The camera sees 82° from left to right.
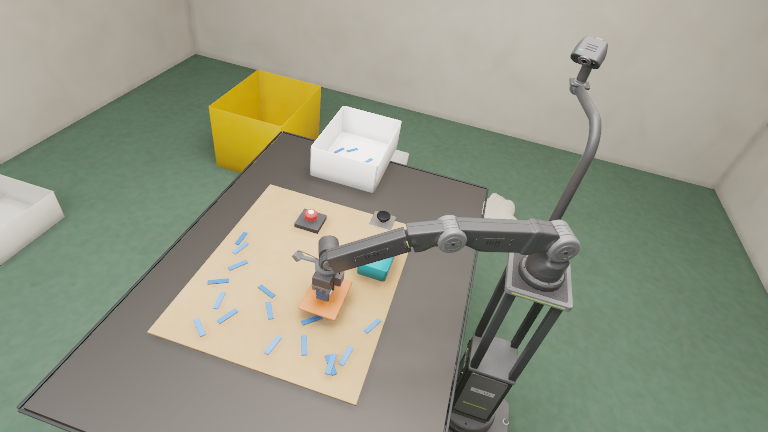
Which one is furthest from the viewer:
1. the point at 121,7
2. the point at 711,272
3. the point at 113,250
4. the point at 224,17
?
the point at 224,17

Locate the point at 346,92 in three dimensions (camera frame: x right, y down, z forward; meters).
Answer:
(-0.338, -1.114, 3.967)

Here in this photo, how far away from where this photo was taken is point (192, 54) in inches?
161.89

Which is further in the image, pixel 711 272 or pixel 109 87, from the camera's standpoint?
pixel 109 87

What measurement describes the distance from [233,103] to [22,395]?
1.917 meters

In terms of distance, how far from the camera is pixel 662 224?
3.130m

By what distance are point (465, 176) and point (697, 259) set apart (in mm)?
1609

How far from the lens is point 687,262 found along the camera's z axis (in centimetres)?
285.5

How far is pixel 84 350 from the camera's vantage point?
3.738 feet

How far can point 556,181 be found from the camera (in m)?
3.359

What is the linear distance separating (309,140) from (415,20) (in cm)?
192.5

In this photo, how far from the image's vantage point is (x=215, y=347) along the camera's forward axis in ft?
3.885

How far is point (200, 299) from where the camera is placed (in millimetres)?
1290

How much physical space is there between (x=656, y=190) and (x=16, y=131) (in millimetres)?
4475

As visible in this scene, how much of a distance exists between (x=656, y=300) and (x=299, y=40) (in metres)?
3.295

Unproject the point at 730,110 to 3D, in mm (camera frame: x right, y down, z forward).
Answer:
(2525, -769, 3205)

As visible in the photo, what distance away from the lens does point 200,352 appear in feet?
3.866

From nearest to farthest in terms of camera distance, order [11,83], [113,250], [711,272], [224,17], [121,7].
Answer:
[113,250], [11,83], [711,272], [121,7], [224,17]

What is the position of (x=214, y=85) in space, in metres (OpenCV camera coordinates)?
(-1.444, -1.112, 3.748)

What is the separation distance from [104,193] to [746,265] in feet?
13.425

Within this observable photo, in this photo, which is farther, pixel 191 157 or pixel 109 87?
pixel 109 87

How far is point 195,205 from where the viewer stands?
262.8 cm
